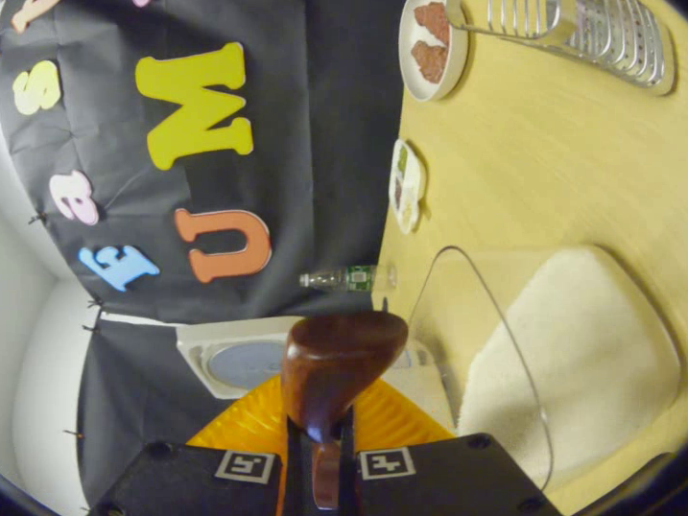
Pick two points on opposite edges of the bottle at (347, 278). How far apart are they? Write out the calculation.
Physical size ≈ 21.2 cm
Opposite edges: (299, 278), (394, 278)
Apparent size = 394 − 299 = 95 px
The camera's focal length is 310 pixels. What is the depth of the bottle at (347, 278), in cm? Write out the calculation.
Depth = focal length × physical size ÷ apparent size = 310 × 21.2 ÷ 95 = 69.2 cm
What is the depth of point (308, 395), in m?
0.079
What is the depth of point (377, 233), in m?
0.939
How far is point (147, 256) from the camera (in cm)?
101.2
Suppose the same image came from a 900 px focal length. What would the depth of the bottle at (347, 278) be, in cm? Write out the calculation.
Depth = focal length × physical size ÷ apparent size = 900 × 21.2 ÷ 95 = 200.8 cm
